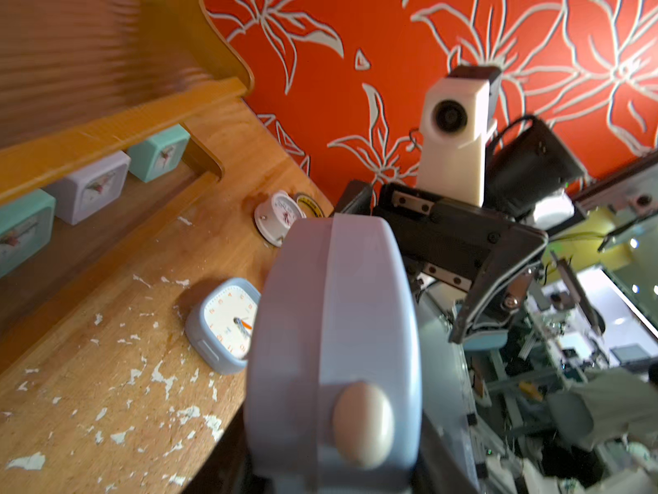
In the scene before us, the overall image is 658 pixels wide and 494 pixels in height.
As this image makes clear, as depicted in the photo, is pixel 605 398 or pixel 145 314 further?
pixel 605 398

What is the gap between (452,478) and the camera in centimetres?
6.2

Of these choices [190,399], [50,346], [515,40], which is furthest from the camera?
[515,40]

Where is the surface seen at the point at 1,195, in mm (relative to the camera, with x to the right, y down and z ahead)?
(-151, -22, 126)

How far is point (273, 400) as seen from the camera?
0.211 ft

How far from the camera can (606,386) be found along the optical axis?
2.107 meters

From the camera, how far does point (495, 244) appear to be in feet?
0.660

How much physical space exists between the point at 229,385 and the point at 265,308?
0.309 meters

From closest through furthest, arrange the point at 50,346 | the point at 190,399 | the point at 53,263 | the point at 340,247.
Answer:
the point at 340,247, the point at 50,346, the point at 53,263, the point at 190,399

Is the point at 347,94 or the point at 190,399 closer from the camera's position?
the point at 190,399

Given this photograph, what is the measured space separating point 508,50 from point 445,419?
76.8cm

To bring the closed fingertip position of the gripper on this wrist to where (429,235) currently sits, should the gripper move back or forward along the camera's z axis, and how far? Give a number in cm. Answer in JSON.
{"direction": "forward", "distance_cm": 13.2}

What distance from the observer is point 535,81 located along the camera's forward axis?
582 millimetres

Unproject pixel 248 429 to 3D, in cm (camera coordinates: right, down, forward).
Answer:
(-1.9, 3.9, 6.5)

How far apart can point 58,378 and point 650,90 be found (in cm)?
100.3

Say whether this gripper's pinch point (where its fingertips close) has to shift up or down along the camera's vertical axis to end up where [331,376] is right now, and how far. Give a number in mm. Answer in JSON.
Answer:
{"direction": "up", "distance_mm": 20}

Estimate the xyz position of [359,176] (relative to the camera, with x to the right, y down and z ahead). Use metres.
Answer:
(0.088, -0.189, 0.784)

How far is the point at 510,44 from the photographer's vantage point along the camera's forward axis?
0.559 meters

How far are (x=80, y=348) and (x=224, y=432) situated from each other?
0.253 meters

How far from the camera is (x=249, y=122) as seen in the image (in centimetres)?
63.4

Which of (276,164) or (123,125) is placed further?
(276,164)

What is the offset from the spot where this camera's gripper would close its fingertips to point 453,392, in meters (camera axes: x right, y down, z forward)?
(0.335, 0.316, 0.660)

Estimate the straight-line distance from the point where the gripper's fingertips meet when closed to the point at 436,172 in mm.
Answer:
177

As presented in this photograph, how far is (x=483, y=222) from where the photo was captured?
202 millimetres

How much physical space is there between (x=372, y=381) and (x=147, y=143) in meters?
0.351

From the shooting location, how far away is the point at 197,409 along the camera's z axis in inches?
11.50

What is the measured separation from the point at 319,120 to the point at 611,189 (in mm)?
702
